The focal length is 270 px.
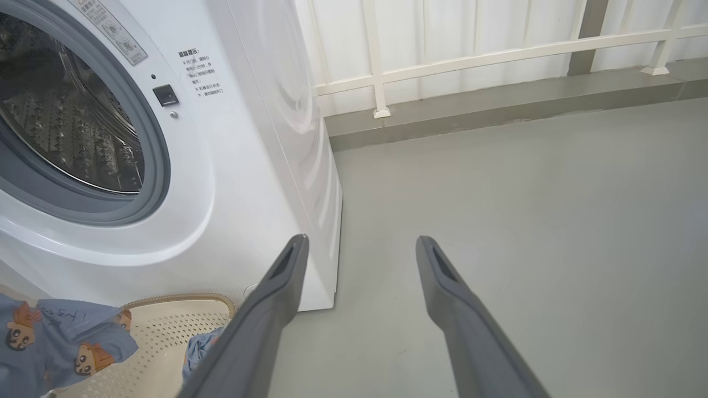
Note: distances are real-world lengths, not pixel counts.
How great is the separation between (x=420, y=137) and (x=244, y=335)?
1074 millimetres

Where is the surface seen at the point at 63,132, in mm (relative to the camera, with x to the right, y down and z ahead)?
(-524, -118, 470)

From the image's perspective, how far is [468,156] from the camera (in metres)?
0.891

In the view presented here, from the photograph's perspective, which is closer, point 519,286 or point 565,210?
point 519,286

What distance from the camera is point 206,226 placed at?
40.1 cm

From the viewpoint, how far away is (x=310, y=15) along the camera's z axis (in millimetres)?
940

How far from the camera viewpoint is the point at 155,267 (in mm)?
462

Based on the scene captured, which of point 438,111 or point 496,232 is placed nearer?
point 496,232

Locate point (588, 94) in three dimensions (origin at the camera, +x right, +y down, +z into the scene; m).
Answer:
(0.824, -0.364, 0.925)

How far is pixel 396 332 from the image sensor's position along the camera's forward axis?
0.486 metres

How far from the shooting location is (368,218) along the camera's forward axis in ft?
2.466

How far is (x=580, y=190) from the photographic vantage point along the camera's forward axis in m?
0.664

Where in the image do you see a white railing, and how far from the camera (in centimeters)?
(497, 55), 96.4 centimeters

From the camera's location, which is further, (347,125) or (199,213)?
(347,125)

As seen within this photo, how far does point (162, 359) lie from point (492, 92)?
1.353m

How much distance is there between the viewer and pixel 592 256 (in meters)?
0.518

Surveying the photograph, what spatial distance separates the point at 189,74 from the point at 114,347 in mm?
289

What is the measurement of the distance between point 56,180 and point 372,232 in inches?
24.40
